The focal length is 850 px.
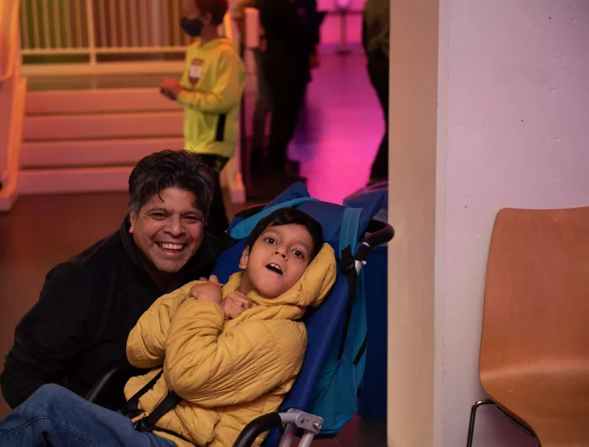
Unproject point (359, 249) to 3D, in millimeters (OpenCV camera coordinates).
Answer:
(172, 70, 2242)

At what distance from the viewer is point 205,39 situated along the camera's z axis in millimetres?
4934

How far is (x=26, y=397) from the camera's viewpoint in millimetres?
2111

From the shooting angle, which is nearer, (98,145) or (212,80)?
(212,80)

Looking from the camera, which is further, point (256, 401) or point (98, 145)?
point (98, 145)

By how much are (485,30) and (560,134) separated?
1.36 feet

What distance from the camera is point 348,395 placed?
228 cm

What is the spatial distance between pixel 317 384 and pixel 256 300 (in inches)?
11.8

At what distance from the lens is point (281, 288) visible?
219 cm

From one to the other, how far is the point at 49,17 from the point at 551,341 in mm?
9410

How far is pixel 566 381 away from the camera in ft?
8.73

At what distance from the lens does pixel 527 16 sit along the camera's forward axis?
8.43 feet

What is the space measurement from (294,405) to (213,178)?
0.67 m

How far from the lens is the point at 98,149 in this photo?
8.24 meters

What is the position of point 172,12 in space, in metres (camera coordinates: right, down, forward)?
(-1.55, -2.68, 10.75)

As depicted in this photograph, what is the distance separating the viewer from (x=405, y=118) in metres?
2.85

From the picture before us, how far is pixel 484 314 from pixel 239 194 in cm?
475

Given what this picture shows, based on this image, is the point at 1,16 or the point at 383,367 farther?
the point at 1,16

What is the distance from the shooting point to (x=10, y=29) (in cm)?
840

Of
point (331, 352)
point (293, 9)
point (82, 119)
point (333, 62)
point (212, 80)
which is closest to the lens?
point (331, 352)

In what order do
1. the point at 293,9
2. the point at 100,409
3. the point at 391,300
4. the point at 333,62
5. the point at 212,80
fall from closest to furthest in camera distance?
the point at 100,409, the point at 391,300, the point at 212,80, the point at 293,9, the point at 333,62

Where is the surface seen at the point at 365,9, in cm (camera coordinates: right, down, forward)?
(53, -158, 625)

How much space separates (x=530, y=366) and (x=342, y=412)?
75 centimetres
